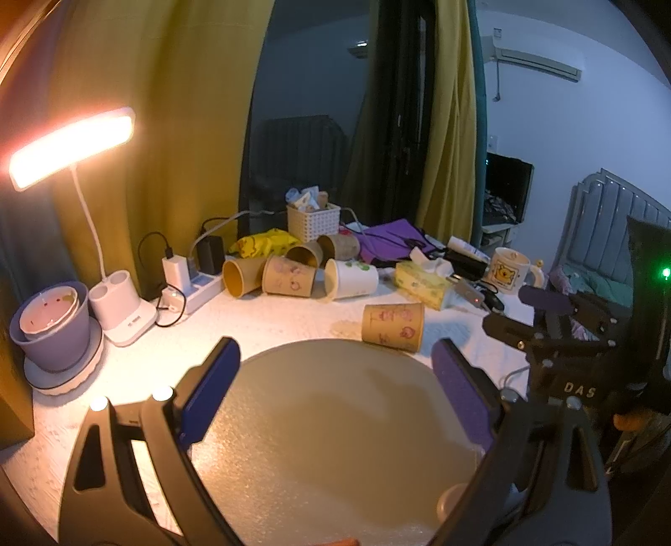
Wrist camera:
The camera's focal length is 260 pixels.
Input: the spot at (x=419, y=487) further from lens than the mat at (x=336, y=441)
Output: nope
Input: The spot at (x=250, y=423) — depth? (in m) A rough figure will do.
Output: about 0.23 meters
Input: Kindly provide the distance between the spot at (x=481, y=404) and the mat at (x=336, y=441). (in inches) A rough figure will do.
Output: about 8 inches
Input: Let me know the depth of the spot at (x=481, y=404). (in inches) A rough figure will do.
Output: about 3 inches
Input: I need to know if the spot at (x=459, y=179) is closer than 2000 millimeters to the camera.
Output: yep
